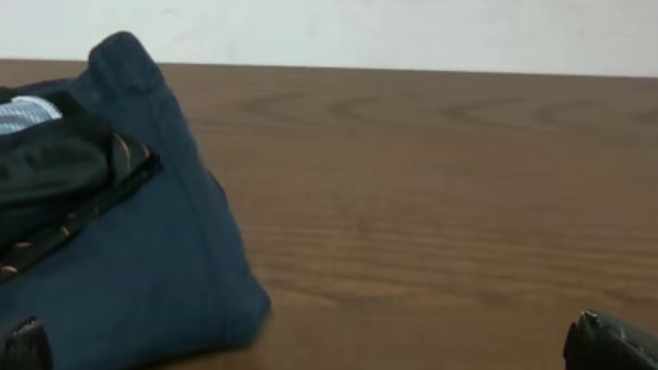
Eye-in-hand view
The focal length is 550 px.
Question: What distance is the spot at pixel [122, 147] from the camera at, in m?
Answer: About 0.291 meters.

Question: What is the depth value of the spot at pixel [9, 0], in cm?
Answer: The spot at pixel [9, 0] sits about 55.4 centimeters away.

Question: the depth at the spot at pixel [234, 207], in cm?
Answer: It's about 39.5 centimeters away.

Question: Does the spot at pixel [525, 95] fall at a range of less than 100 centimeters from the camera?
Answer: yes

